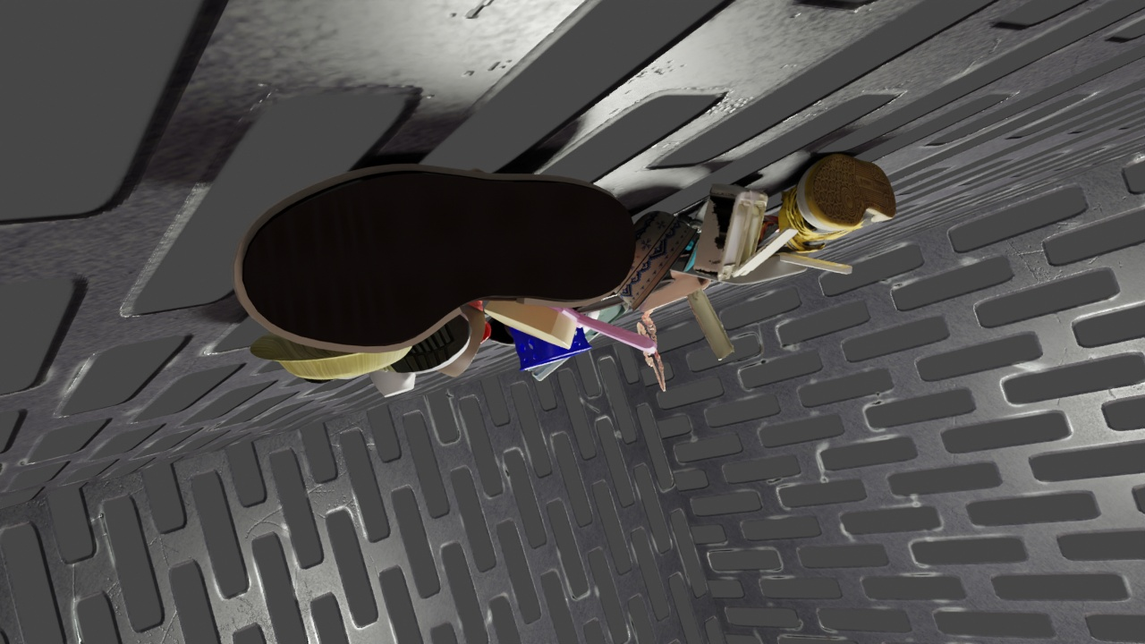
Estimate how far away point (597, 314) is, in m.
1.29
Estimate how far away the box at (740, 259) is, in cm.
89.0
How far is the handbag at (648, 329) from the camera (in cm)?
126.5
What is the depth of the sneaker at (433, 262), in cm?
57.2
